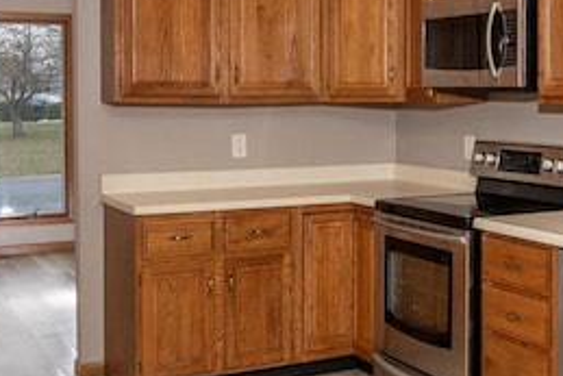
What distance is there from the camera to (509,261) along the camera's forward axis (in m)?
3.45

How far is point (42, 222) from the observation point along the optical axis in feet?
27.9

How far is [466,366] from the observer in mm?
3693

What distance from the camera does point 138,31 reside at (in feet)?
14.6

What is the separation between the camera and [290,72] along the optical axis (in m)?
4.75

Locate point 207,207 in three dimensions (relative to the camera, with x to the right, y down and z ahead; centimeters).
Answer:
(-32, 9, 432)

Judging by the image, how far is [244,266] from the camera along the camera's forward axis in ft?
14.5

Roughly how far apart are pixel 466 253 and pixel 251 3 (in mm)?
1753

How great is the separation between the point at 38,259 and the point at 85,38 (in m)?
3.93

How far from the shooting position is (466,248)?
12.0 feet

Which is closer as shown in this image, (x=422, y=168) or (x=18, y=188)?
(x=422, y=168)

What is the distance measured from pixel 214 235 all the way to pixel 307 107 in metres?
1.08

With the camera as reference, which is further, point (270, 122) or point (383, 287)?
point (270, 122)

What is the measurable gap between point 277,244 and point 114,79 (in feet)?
3.52

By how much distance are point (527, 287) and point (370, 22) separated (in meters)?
1.88

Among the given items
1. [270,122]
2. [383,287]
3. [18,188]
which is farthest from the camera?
[18,188]

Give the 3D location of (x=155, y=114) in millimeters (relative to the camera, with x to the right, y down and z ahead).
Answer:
(-620, -371, 4808)

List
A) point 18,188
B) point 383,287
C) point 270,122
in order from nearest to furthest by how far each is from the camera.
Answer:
point 383,287, point 270,122, point 18,188

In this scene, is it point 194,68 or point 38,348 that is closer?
point 194,68

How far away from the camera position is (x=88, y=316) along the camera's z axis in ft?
15.7

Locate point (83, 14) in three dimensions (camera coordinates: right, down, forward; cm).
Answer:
(-94, -84, 466)

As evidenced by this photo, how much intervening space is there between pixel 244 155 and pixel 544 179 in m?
1.65

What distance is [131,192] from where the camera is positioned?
4.76 meters
